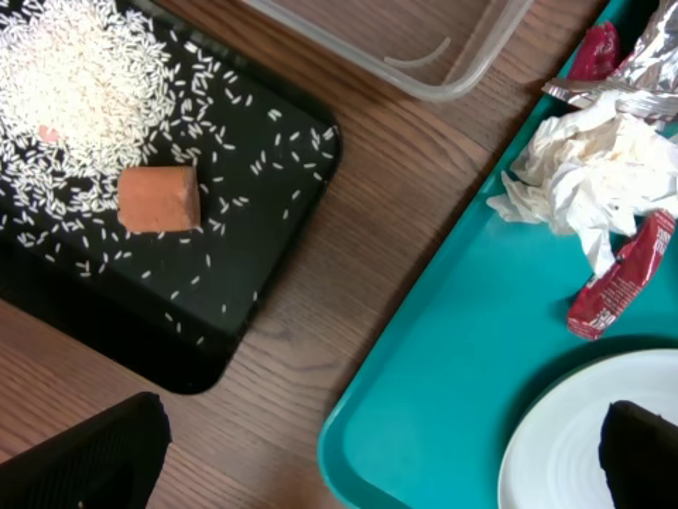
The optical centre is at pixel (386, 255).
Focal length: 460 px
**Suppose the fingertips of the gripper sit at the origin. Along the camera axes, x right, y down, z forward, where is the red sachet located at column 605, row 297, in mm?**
(127, -9, 168)

